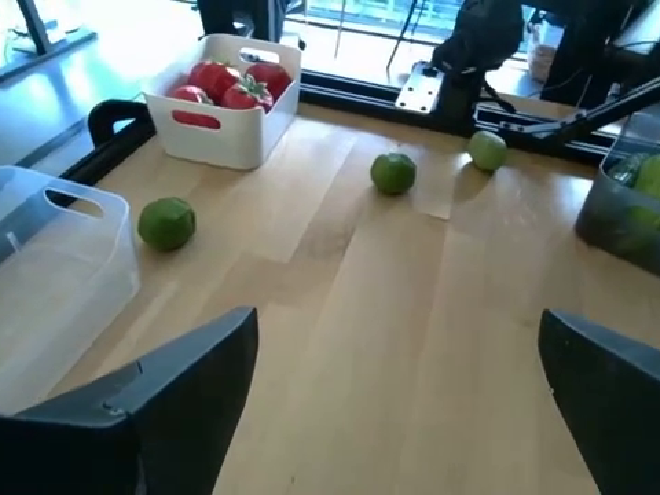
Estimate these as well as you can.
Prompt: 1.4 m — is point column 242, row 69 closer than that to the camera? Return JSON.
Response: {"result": true}

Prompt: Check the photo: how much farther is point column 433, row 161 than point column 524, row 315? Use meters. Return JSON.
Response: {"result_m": 0.171}

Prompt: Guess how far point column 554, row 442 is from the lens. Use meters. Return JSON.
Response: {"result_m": 0.318}

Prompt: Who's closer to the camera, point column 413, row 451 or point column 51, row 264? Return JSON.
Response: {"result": "point column 413, row 451"}

